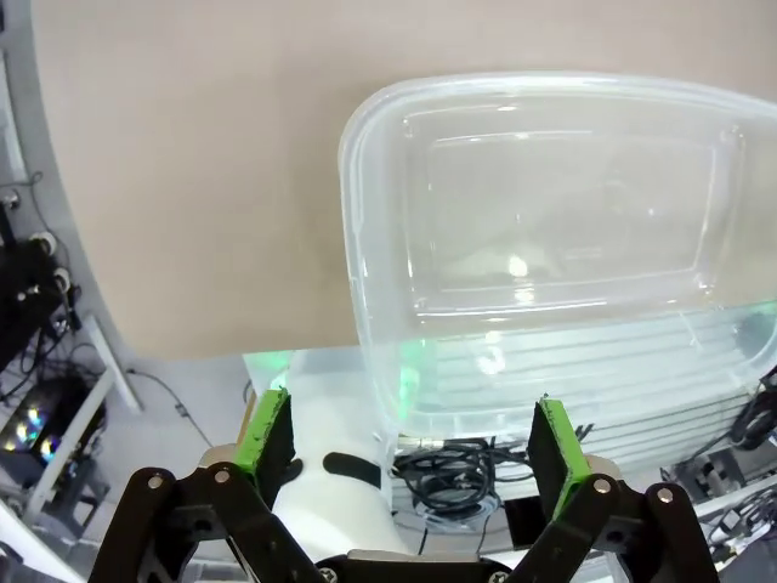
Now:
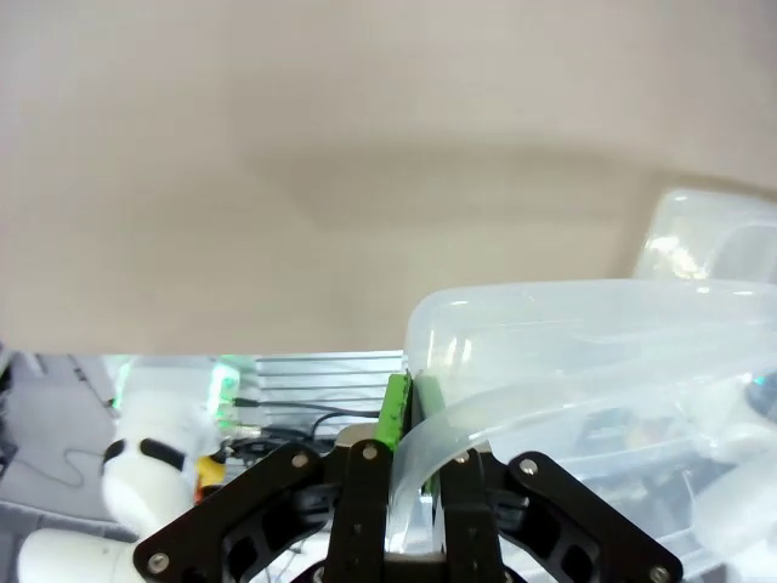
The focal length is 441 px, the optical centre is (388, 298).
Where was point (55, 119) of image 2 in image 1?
[243, 35]
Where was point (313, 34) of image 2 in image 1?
out of view
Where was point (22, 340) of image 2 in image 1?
[163, 340]
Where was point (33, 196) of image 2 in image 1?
[202, 137]
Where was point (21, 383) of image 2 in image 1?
[116, 421]
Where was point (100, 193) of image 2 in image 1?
[305, 126]
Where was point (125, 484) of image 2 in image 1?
[312, 509]
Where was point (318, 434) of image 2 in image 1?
[499, 442]
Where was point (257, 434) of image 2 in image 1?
[437, 444]
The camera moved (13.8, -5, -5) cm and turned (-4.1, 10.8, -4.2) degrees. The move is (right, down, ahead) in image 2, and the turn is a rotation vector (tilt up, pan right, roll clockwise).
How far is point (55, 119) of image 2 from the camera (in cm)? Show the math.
In image 1: (243, 35)
Lens distortion: too large to triangulate
Depth by eye: about 25.0 cm
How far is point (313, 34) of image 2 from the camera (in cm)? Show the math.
In image 1: out of view, so can't triangulate
Depth by eye: about 25.4 cm
